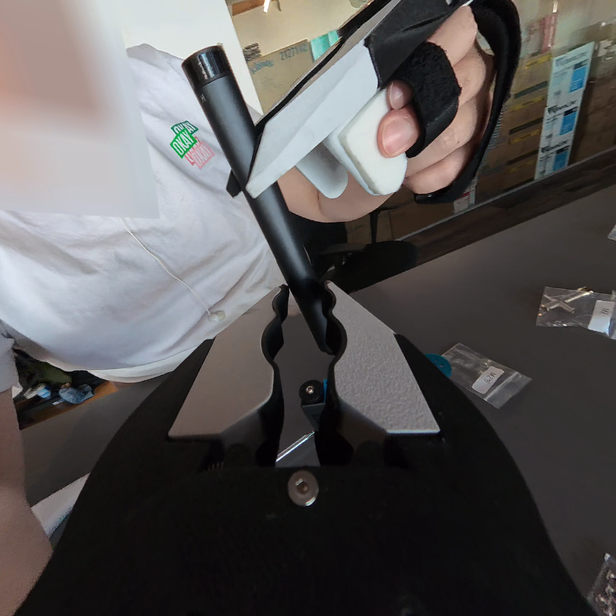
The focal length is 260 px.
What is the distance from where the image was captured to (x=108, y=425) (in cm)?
31.6

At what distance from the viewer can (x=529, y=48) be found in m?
2.13

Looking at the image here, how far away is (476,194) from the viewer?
268.1cm

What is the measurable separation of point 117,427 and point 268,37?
5.45m

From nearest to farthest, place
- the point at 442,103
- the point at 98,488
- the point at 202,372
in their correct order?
the point at 98,488 < the point at 202,372 < the point at 442,103

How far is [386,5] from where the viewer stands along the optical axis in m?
0.11

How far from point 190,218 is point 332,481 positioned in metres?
0.34

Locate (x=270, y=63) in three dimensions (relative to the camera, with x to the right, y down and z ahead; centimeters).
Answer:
(-26.2, -170.0, 179.6)

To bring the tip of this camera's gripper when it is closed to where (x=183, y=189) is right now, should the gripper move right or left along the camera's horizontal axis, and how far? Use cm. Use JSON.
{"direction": "left", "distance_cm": 15.0}

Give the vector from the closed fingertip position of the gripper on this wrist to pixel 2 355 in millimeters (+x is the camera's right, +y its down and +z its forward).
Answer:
(-292, 59, 95)

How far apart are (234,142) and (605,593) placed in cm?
26.2

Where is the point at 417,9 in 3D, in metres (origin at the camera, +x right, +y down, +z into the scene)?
(0.039, -0.105, 0.091)

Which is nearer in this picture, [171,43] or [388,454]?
[388,454]

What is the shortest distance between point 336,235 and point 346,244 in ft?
1.11

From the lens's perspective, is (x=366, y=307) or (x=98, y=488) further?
(x=366, y=307)

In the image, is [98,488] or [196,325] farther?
[196,325]

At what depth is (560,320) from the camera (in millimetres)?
238

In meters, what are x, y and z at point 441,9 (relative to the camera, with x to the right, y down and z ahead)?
(0.048, -0.108, 0.093)

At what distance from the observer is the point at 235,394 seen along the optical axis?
73 millimetres

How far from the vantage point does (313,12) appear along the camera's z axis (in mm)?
3851

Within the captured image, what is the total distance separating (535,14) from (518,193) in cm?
135.5

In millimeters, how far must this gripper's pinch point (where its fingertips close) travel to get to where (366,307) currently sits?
206

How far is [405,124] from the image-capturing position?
11.2 centimetres

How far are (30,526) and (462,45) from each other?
0.37 m

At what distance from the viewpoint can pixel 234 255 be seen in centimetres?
34.6

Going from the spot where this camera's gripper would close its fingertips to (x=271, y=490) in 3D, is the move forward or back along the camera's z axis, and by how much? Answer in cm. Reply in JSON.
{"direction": "back", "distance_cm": 10.3}

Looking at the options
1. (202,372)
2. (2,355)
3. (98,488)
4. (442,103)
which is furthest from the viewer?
(2,355)
